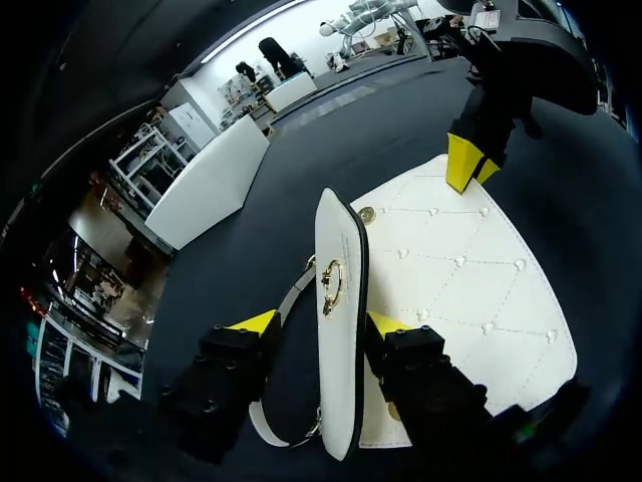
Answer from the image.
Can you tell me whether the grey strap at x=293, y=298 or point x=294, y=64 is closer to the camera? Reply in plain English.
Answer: Of point x=294, y=64 and the grey strap at x=293, y=298, the one nearer the lens is the grey strap at x=293, y=298.
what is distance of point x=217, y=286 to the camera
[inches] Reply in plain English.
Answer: Relative to the camera, point x=217, y=286 sits at a depth of 12.8 in.
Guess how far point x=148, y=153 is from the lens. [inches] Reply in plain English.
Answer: Measured from the camera, point x=148, y=153 is 101.4 in away.
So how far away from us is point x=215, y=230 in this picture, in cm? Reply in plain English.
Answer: In camera coordinates, point x=215, y=230 has a depth of 47.5 cm.
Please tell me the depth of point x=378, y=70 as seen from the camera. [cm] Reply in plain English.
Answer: In this image, the depth of point x=378, y=70 is roughly 86.3 cm.
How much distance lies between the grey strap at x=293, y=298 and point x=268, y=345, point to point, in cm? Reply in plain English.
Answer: Between the grey strap at x=293, y=298 and point x=268, y=345, the distance is 13.4 cm.
